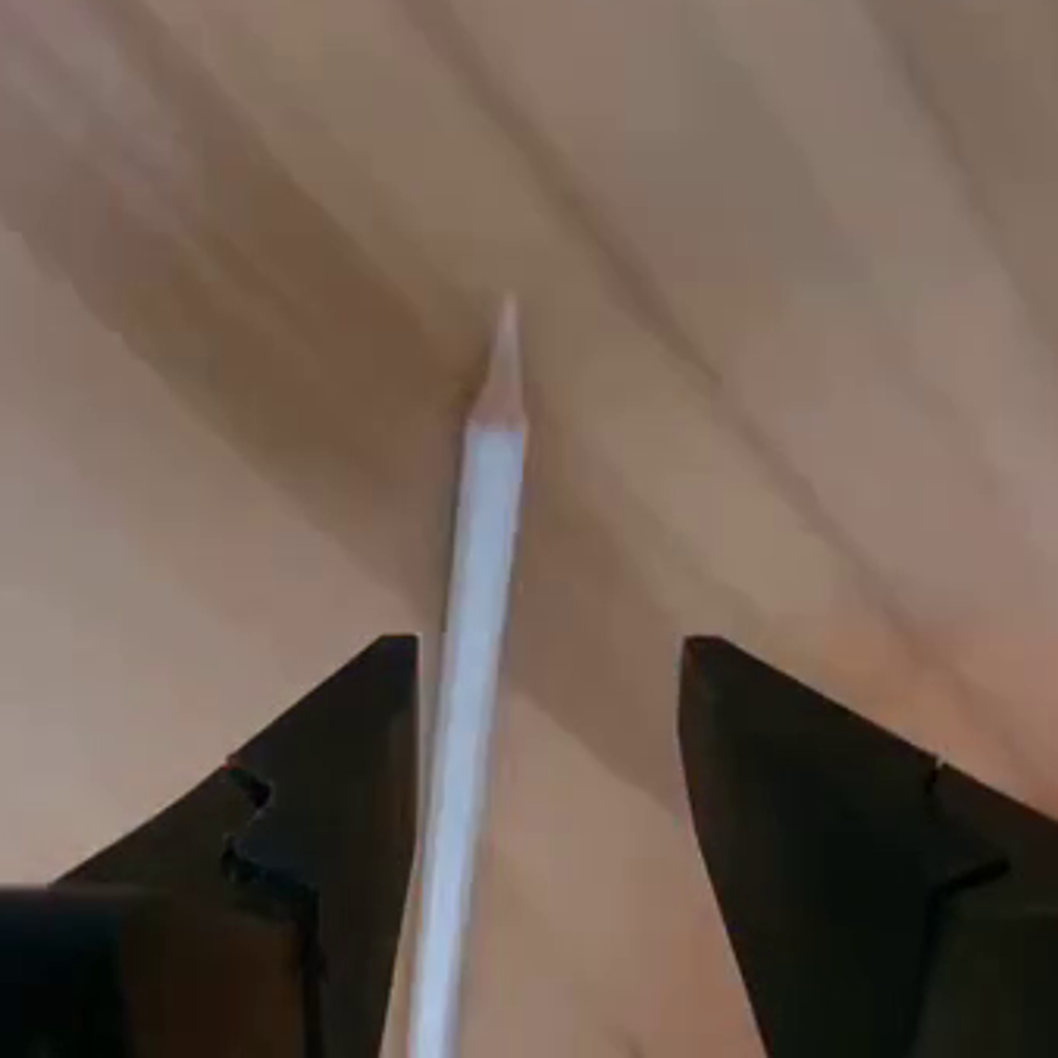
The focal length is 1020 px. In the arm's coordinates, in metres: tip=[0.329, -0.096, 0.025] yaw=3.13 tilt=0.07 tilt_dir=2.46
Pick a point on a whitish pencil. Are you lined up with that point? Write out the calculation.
Whitish pencil: pixel (496, 427)
Going straight down, the gripper lands at: (531, 548)
Gap right in the image ≈ -0.005 m
Gap up in the image ≈ 0.018 m
Image right, in the arm's axes = (cos(yaw), sin(yaw)) = (cos(3.13), sin(3.13)) = (-1.000, 0.012)
Image up, in the arm's axes = (-sin(yaw), cos(yaw)) = (-0.012, -1.000)
Move = gap right × image right + gap up × image up = -0.005 × (-1.000, 0.012) + 0.018 × (-0.012, -1.000) = (0.005, -0.018) m
New position = tip + move = (0.329, -0.096) + (0.005, -0.018) = (0.334, -0.114) m
Length of the move = √(0.005² + (-0.018)²) = 0.019 m
Lined up (within 0.02 m)? 0.019 < 0.02, so yes
